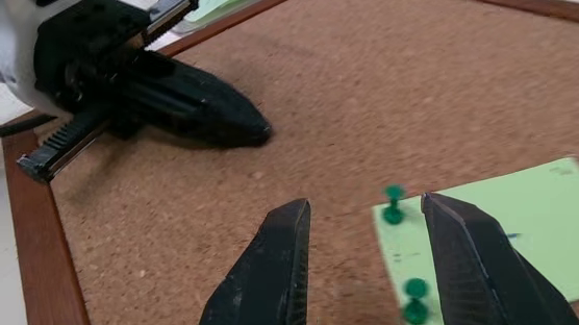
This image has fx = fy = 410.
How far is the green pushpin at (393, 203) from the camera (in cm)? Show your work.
True size ≈ 1.4 cm
Endpoints: (392, 224), (394, 184)
Size in the image = sqrt((394 - 392)^2 + (224 - 184)^2) = 40 px
Depth = focal length * true size / size in the image = 410 * 1.4 / 40 = 14.3 cm
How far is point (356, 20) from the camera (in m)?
0.269
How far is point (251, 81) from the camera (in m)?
0.237
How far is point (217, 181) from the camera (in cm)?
17.8
